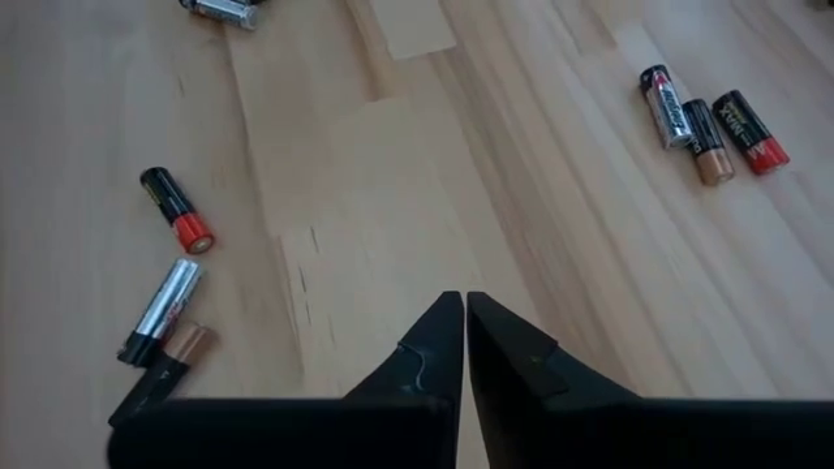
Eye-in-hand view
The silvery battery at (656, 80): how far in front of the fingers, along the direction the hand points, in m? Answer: That'd be 0.159 m.
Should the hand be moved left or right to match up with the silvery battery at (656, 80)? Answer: right
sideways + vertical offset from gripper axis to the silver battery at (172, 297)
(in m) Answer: It's 0.121 m left and 0.036 m down.
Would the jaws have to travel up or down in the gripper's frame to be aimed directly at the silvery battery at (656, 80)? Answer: Shift up.
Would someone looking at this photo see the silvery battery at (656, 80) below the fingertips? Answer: No.
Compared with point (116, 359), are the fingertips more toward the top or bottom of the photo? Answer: The fingertips are nearer the top of the photo than point (116, 359).
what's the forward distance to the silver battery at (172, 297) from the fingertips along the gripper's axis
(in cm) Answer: I'd say 7.0 cm.
